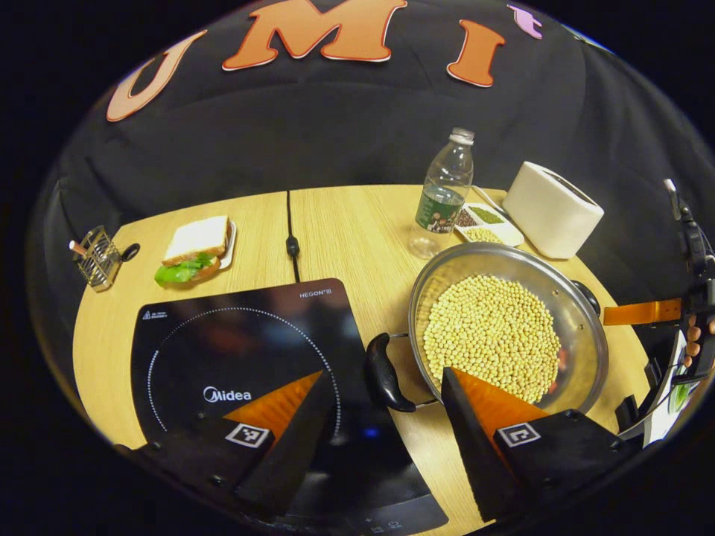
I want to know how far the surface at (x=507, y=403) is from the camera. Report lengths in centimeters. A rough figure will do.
8 cm
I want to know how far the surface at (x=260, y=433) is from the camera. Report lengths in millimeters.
67 mm
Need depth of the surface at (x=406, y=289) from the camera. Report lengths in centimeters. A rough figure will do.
33 cm
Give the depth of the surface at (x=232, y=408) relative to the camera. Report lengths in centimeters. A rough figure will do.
15 cm
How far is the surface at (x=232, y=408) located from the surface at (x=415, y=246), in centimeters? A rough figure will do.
35 cm
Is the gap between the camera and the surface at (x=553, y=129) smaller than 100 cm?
yes
